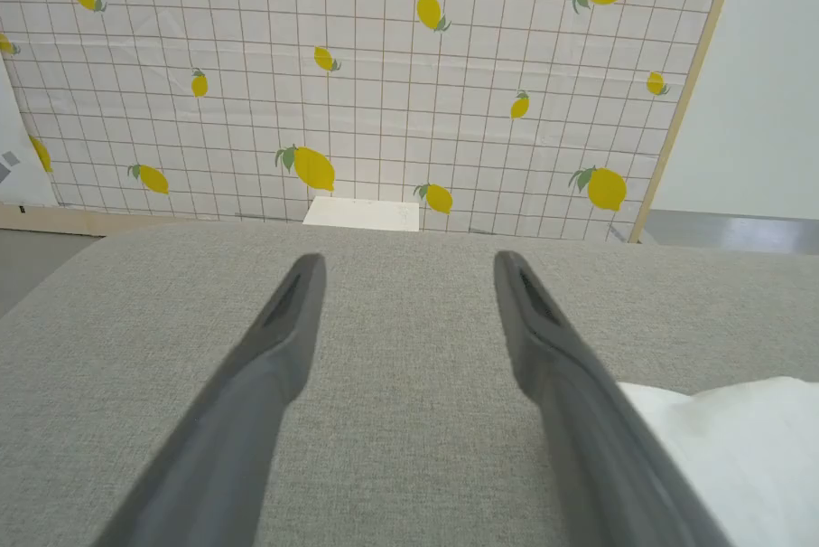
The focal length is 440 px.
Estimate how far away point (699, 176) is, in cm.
103.9
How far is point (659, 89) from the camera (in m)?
0.780
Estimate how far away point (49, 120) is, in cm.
86.2
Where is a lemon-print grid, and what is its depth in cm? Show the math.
Pixel: (115, 112)
Edge pixels: (11, 57), (677, 95)
Size in the image = sqrt((677 - 11)**2 + (95 - 57)**2) = 667 px
True size ~ 122.6 cm
Distance from the camera = focal length * true size / size in the image = 440 * 122.6 / 667 = 80.9 cm
